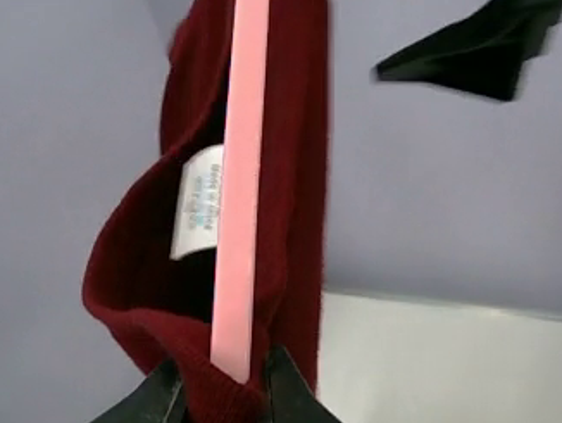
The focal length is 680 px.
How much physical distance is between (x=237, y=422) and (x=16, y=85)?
2.527ft

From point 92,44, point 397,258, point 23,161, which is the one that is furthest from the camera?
point 397,258

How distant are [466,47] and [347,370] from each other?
660 mm

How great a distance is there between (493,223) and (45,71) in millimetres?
612

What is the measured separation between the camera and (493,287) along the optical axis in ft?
3.24

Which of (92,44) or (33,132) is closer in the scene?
(33,132)

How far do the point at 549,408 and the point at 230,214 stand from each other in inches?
31.27

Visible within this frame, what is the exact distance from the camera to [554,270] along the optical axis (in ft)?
3.04

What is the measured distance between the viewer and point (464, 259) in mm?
984

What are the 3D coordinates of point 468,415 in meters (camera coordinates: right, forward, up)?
(0.231, 0.821, -0.251)

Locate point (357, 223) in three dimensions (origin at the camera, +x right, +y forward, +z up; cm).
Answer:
(11.6, 103.4, -2.0)

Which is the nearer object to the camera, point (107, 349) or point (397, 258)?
point (107, 349)

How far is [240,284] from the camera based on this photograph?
4.57 inches

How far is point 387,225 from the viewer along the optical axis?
1012mm

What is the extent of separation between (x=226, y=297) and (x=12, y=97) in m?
0.75

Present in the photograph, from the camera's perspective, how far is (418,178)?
36.95 inches

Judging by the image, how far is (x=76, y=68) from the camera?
86.5 cm

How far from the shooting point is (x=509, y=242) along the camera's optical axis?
36.76 inches

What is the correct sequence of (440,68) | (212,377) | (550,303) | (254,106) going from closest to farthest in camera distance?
(212,377)
(254,106)
(440,68)
(550,303)

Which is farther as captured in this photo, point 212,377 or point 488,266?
point 488,266

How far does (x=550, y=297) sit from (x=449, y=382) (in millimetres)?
205

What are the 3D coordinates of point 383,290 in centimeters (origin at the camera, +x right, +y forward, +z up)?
(16.5, 108.8, -12.9)

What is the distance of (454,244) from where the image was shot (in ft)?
3.20
